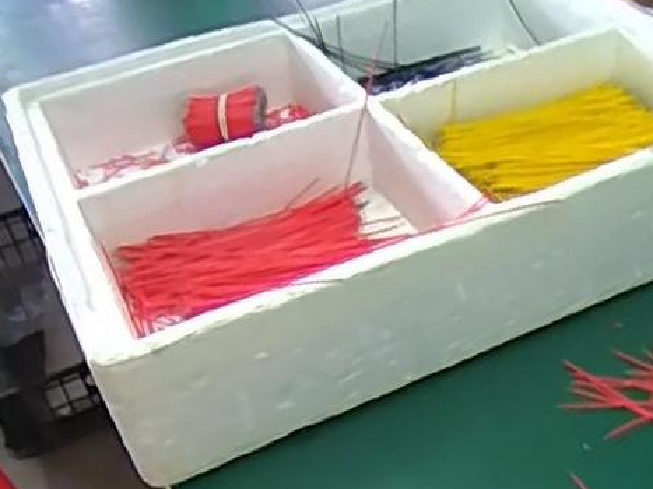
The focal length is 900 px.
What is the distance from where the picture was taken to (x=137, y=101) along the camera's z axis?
0.68m

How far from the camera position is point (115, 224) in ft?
1.69

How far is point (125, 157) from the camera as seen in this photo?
64.8 cm

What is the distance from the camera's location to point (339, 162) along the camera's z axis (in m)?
0.53

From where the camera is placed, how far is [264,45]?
63.8 cm

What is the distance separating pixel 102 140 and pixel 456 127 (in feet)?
0.80

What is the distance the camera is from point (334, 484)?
40.2cm

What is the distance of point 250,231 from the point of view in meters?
0.52

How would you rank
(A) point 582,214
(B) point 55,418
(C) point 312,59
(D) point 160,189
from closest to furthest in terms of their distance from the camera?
1. (A) point 582,214
2. (D) point 160,189
3. (C) point 312,59
4. (B) point 55,418

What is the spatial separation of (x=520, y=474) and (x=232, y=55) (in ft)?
1.28

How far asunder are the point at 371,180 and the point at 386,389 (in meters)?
0.15

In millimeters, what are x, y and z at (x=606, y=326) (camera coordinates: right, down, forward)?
(143, 42, 450)

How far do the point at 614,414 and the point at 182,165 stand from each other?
270 mm

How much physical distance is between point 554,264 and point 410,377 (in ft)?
0.29

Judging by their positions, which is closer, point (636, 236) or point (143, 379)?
point (143, 379)

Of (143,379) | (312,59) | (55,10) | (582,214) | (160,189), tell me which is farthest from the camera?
(55,10)

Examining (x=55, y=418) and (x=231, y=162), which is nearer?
(x=231, y=162)

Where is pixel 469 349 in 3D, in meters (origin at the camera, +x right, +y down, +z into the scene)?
(0.070, 0.052, 0.439)

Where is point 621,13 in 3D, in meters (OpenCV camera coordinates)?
(0.182, -0.143, 0.551)

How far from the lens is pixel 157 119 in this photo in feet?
2.17

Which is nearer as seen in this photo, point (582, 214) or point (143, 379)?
point (143, 379)

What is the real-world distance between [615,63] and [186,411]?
344mm

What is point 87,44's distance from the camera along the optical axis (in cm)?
102.0
